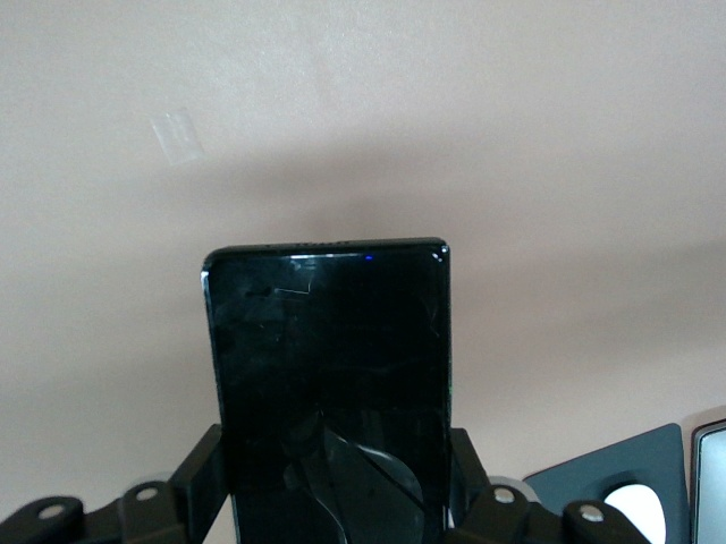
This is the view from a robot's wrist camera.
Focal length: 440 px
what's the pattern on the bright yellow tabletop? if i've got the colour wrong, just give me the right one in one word beige
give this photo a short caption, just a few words robot gripper holding a dark, glossy device
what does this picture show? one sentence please a black gripper is around a shiny dark phone-like device over a pale surface, with a dark mat, a white rounded object and part of another device at the lower right.
Assess if pixel x=210, y=50 is at a larger distance from the camera than pixel x=228, y=511. Write 1 for yes and 0 for no. 0
Estimate, in the real 3D scene, the distance from pixel x=23, y=86 to the black phone located at x=330, y=341. (Unit: mm) Leave out the unit. 263
